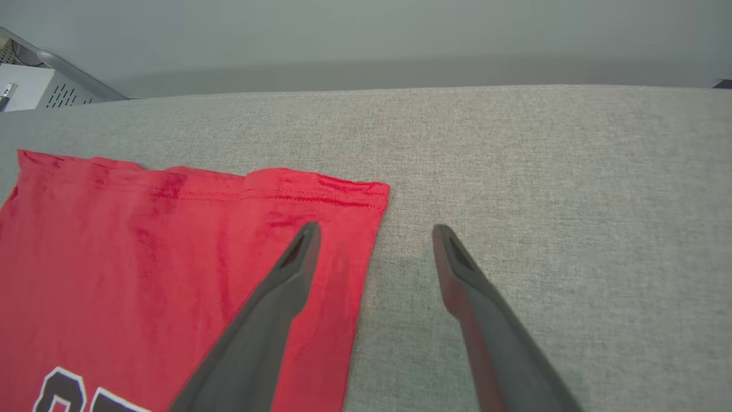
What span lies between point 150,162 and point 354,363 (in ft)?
0.675

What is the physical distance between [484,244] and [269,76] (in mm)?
415

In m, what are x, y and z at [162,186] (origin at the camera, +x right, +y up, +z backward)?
(-0.144, 0.013, -0.196)

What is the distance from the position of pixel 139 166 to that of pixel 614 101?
0.337 m

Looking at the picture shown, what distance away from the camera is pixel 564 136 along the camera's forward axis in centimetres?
17.8

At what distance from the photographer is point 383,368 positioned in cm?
14.5

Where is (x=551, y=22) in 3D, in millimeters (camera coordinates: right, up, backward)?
(200, 197, -293)

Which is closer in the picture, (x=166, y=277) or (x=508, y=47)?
(x=166, y=277)

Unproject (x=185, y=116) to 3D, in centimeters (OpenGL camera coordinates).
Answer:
(-14.8, 7.3, -22.7)

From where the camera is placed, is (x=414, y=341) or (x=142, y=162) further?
(x=142, y=162)

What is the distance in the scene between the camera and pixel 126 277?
0.176 metres

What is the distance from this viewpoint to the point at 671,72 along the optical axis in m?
0.319

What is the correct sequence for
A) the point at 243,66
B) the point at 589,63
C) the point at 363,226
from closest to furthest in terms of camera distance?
1. the point at 363,226
2. the point at 589,63
3. the point at 243,66

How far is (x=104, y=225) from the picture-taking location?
191 mm

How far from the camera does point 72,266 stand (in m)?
0.183

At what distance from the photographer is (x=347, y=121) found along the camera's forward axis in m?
0.204

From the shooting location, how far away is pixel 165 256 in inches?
6.97

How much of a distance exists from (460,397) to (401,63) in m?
0.370

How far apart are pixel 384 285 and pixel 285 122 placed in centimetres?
13.9

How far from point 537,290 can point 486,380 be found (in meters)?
0.108

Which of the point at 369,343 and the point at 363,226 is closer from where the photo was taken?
the point at 369,343

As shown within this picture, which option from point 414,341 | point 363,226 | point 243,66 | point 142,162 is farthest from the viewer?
point 243,66

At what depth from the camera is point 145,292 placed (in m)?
0.171
